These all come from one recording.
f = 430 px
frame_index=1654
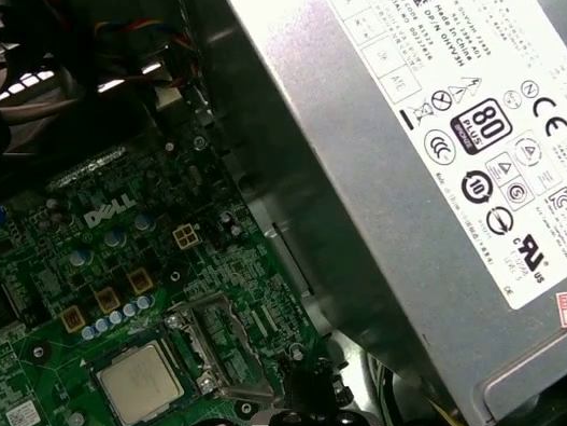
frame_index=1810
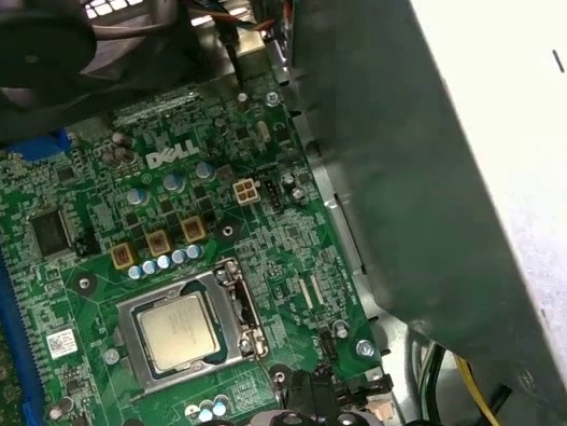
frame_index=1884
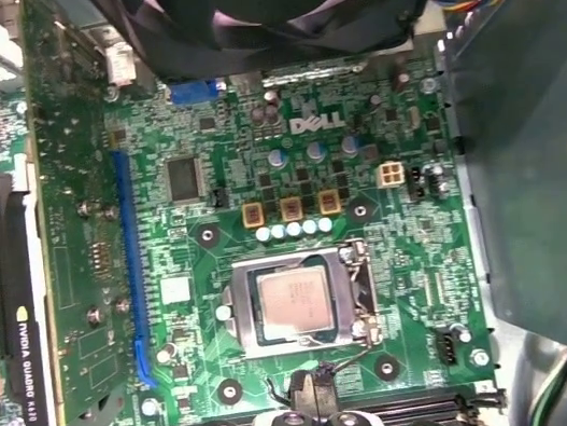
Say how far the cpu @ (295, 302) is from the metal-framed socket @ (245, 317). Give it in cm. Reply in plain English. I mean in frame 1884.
2.5 cm

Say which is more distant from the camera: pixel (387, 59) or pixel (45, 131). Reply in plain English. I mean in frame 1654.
pixel (45, 131)

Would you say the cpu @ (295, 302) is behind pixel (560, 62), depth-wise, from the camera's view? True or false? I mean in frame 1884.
True

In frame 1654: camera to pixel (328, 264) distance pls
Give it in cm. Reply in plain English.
Depth: 14.1 cm.

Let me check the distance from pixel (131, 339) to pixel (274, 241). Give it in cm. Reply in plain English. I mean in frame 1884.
Close to 7.8 cm.

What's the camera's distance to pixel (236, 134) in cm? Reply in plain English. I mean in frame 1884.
The camera is 21.3 cm from pixel (236, 134).

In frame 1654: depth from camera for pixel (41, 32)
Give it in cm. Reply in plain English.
Roughly 10.0 cm.

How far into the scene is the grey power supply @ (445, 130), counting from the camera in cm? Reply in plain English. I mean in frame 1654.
Its depth is about 8.9 cm.

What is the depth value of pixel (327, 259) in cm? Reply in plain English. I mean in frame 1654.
It's 13.5 cm away.

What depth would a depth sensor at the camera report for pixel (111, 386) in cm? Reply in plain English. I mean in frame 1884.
16.6 cm, roughly.

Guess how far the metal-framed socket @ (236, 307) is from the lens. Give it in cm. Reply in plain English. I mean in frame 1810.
About 20.7 cm.

